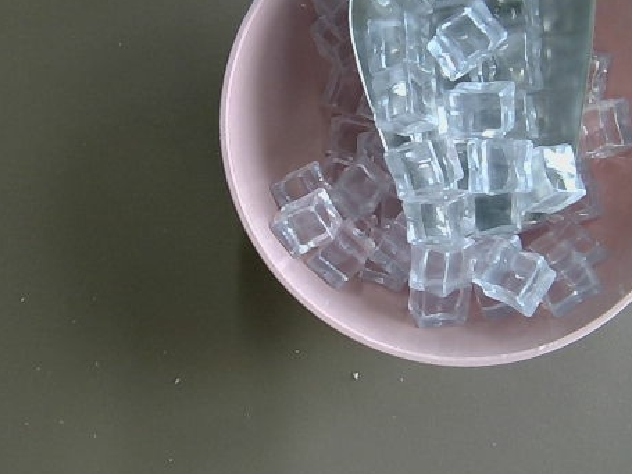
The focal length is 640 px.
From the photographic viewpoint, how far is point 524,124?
0.268 metres

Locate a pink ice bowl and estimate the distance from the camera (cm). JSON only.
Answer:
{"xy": [275, 61], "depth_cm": 29.9}

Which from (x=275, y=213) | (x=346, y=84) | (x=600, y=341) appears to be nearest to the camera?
(x=275, y=213)

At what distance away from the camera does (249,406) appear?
35.8cm

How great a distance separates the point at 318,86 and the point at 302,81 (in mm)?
11

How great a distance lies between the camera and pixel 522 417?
0.353 m

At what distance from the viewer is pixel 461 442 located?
35.3 cm

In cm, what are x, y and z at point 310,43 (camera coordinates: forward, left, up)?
(31.9, 0.3, 9.7)

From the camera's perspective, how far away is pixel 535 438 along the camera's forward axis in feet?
1.156

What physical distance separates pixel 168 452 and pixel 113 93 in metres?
0.202

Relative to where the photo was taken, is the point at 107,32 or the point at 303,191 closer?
the point at 303,191

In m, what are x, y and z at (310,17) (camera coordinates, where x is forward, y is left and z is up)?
(0.307, 0.003, 0.106)

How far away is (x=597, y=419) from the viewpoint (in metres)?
0.351

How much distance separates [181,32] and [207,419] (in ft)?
0.711

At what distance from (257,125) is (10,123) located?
0.162 m

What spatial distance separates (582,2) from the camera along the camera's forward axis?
25.6 centimetres

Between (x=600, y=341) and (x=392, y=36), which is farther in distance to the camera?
(x=600, y=341)

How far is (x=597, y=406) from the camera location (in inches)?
13.84
